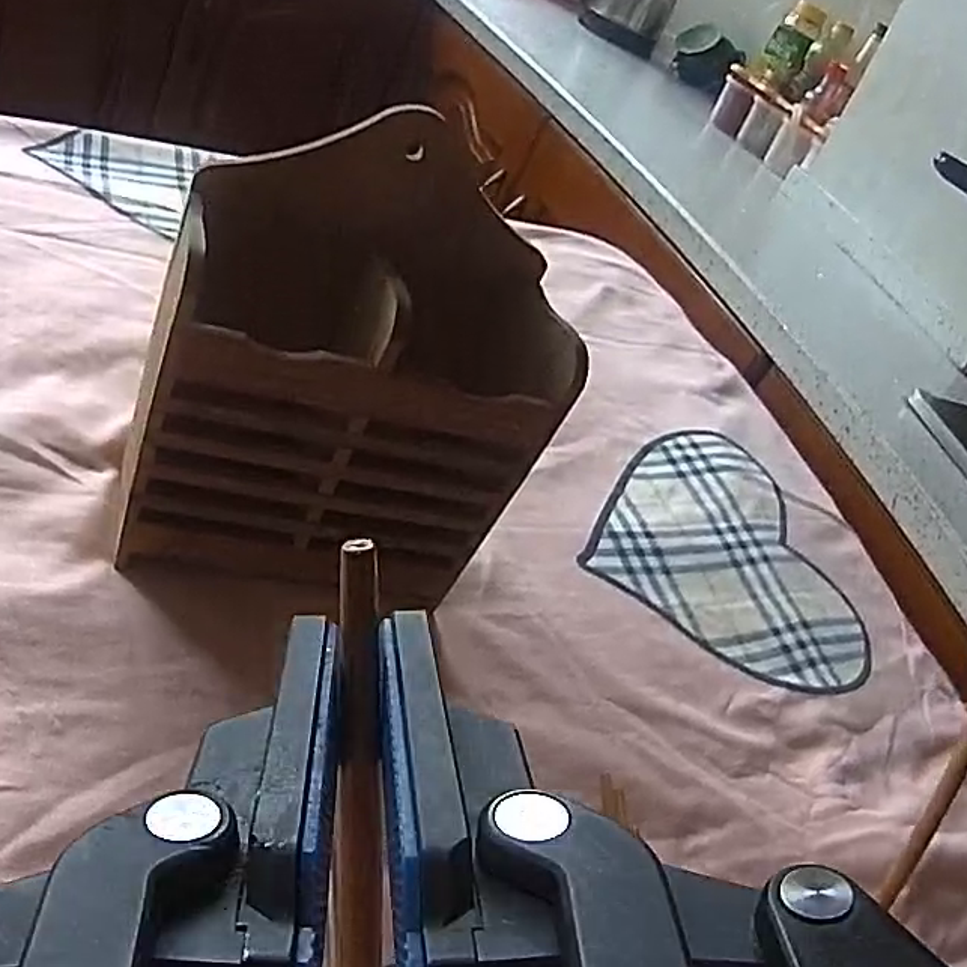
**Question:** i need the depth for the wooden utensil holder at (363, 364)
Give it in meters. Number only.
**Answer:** 0.311

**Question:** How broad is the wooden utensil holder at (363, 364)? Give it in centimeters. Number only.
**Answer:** 15.3

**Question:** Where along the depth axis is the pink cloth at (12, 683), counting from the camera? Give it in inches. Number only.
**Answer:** 11.6

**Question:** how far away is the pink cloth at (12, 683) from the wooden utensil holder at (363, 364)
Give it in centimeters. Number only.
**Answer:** 16.3

